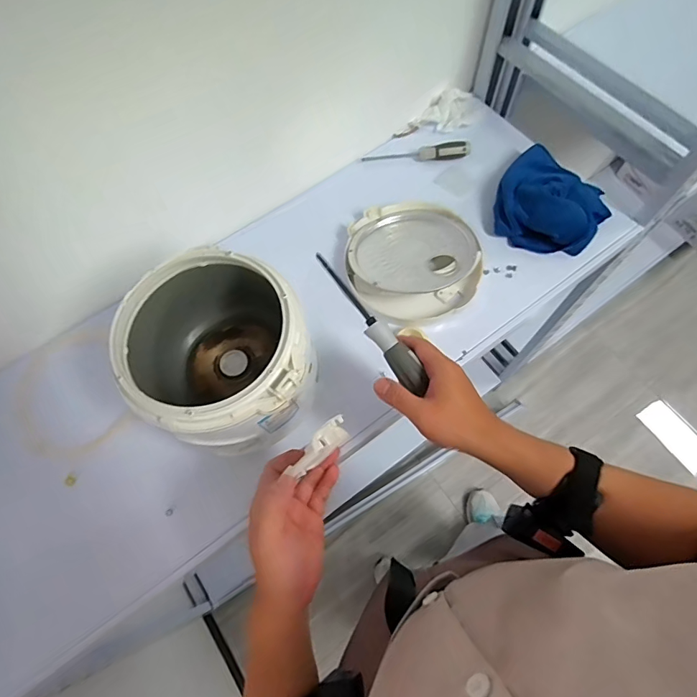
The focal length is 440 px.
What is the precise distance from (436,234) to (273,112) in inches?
14.76

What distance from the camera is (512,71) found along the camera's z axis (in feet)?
2.63

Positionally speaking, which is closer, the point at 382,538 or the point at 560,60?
the point at 560,60

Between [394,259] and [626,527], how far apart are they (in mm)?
435

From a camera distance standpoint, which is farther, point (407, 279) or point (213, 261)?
point (407, 279)

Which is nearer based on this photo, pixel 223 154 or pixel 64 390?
pixel 64 390

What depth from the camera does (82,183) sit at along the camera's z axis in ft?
2.24

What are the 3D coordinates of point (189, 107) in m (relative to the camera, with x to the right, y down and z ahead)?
(-0.268, -0.405, 0.737)

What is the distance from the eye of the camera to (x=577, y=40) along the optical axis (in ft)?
2.51

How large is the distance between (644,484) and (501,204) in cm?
45.9

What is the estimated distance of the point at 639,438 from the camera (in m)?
1.69

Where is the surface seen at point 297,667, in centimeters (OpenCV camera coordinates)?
(-4.3, 27.1, 37.1)

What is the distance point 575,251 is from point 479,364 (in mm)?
825

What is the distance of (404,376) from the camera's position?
1.502ft

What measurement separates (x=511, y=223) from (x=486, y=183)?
119 millimetres

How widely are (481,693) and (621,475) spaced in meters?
0.23

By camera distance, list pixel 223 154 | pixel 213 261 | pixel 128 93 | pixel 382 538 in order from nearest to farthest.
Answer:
1. pixel 213 261
2. pixel 128 93
3. pixel 223 154
4. pixel 382 538

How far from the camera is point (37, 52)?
0.61 meters

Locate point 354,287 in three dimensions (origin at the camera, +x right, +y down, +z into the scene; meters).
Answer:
(0.009, -0.093, 0.665)

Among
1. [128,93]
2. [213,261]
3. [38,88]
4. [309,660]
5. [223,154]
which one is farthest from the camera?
[223,154]

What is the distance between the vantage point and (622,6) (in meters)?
0.67

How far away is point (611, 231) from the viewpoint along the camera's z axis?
761 millimetres

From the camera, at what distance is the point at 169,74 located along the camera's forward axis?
702mm
